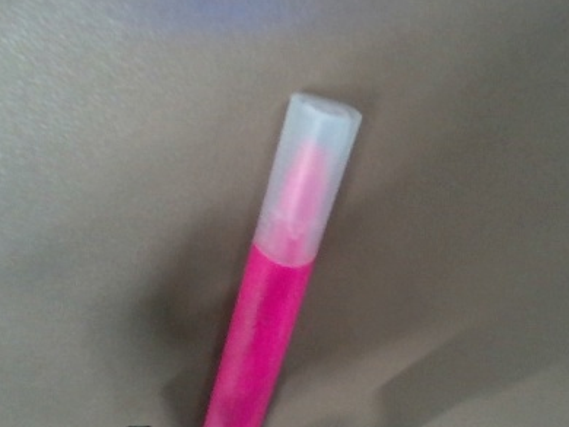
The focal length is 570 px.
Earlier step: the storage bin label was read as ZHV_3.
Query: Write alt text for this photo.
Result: A bright pink pen-like object lies on a plain grey-brown surface.
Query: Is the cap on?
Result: Yes, it's on.
Query: Out of the spot at pixel (168, 12) and the spot at pixel (331, 316), which one is the farther away? Tell me briefly.
Result: Looks like the spot at pixel (331, 316).
Query: Compared with the spot at pixel (6, 398), is the spot at pixel (72, 166) closer to the camera? Answer yes or no.
Result: Yes
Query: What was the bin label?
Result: The bin label was ZHV_3.
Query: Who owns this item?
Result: Can't tell from the photo.
Query: The spot at pixel (64, 45) and the magenta pen seen at (257, 372): which one is nearer to the camera? Answer in a sentence.
Result: The spot at pixel (64, 45) is nearer.
Query: Judging from the image, how far is the magenta pen seen at (257, 372) from the spot at pixel (72, 166)? Tell me briefly.
Result: roughly 0.069 meters
